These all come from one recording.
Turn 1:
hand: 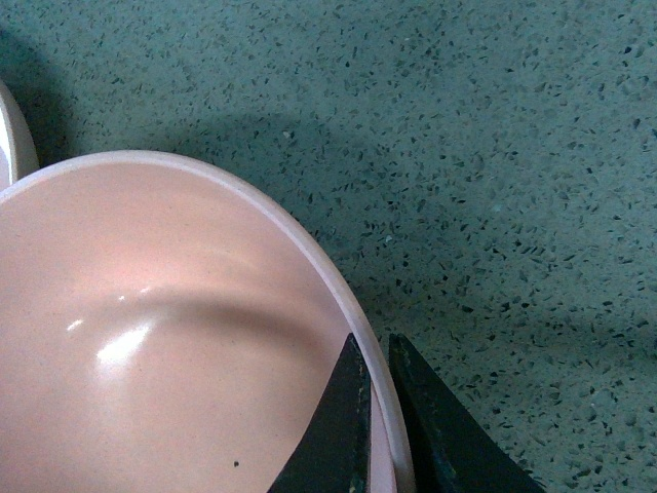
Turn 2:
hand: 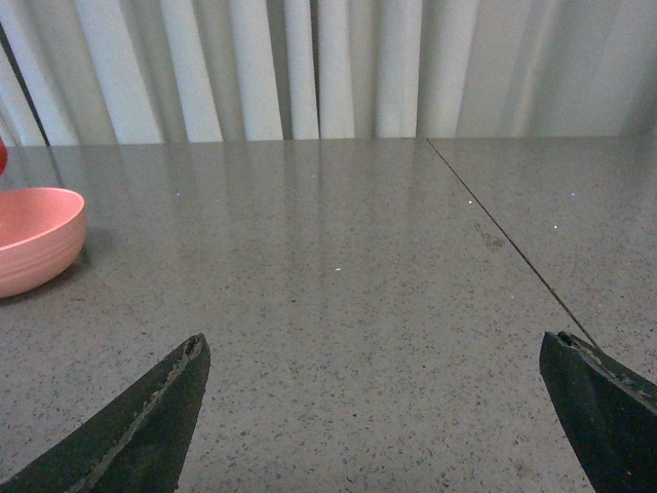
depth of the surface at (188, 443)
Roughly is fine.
Approximately 9 centimeters.
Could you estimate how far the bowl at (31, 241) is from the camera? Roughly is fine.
I'd say 30 centimeters.
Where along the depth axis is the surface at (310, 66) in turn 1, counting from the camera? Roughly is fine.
16 centimeters, roughly.
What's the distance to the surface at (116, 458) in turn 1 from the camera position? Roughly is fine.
Estimated at 13 centimeters.
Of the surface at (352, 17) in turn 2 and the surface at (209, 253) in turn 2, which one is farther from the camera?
The surface at (352, 17) in turn 2 sits farther back.
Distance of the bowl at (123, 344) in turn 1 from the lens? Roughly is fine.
Looks like 13 centimeters.
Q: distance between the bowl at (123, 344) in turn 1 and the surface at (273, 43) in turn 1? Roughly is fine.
~13 centimeters
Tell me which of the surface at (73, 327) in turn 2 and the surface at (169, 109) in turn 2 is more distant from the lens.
The surface at (169, 109) in turn 2 is more distant.
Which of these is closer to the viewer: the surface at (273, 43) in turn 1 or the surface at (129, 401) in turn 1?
Looks like the surface at (129, 401) in turn 1.
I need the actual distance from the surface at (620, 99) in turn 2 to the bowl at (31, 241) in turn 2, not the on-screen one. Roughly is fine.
Somewhere around 89 centimeters.
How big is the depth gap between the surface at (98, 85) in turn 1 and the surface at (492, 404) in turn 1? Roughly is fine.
Looks like 6 centimeters.
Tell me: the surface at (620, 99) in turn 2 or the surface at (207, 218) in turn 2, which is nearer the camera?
The surface at (207, 218) in turn 2 is nearer the lens.
